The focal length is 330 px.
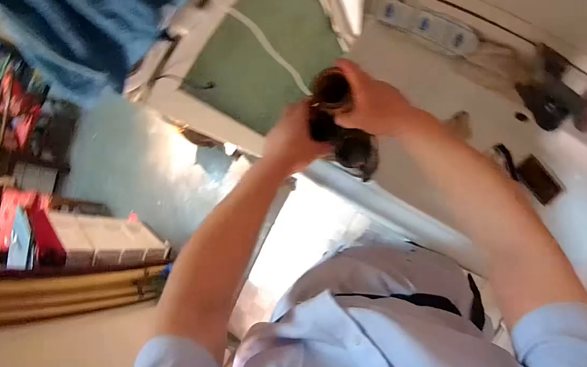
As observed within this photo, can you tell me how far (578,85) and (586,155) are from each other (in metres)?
0.171

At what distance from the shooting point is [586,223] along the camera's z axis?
0.485 m

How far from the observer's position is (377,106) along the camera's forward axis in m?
0.415

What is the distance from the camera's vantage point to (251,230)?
390 millimetres

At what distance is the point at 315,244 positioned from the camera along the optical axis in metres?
1.327

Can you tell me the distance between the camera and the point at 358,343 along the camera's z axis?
0.255 meters

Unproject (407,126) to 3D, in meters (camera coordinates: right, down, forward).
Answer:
(0.142, -0.073, 0.393)

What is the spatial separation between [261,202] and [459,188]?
9.02 inches

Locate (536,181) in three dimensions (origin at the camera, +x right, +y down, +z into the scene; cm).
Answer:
(55.6, -0.1, 61.2)

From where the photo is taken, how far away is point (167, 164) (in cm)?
173.9

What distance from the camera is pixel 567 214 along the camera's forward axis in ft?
1.776

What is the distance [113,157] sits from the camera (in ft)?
6.251

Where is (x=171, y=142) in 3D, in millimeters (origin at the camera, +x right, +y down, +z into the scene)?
(-683, -210, 1724)

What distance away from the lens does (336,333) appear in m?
0.271
